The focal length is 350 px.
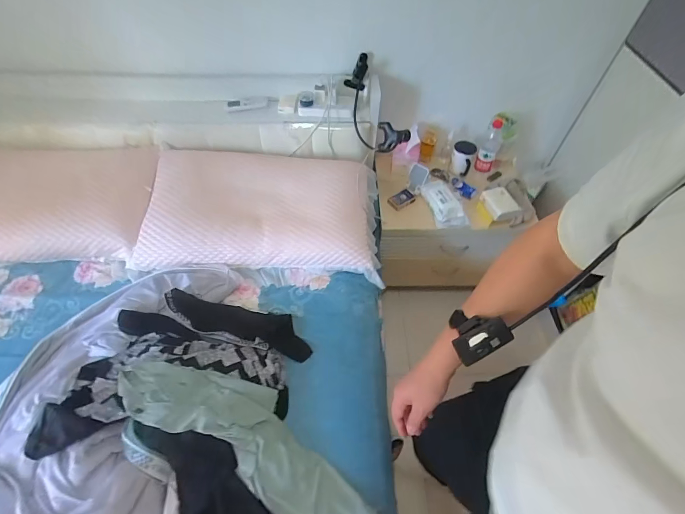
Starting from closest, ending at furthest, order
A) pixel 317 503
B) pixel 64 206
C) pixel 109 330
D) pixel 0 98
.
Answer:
1. pixel 317 503
2. pixel 109 330
3. pixel 64 206
4. pixel 0 98

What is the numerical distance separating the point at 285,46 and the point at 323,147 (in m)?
0.329

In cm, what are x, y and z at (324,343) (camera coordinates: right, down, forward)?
(-4.6, 23.0, 92.0)

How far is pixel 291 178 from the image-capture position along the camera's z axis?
1.063 meters

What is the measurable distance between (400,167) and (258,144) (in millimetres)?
521

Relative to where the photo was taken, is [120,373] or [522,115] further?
[522,115]

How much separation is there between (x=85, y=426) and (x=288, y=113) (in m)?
0.966

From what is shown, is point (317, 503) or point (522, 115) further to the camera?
point (522, 115)

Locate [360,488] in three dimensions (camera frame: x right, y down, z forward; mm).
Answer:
(38, 483, 725)

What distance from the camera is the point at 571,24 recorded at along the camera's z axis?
3.171 ft

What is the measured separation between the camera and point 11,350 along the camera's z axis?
2.928 feet

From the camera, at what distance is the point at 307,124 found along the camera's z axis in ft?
3.747

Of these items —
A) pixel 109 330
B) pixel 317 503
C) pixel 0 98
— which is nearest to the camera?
pixel 317 503

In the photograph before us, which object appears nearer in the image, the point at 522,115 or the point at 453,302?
the point at 522,115

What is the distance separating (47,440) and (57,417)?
0.044 meters

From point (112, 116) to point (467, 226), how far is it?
1234 millimetres

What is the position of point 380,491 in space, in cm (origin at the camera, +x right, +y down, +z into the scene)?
(8.0, 49.0, 72.6)

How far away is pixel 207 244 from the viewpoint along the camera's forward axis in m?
1.015

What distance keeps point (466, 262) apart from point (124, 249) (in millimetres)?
1160

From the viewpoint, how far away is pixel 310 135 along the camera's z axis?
114.8 centimetres

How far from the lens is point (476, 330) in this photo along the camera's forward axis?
1.442 ft

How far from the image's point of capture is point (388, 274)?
141.7cm

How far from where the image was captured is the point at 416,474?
1.165 metres
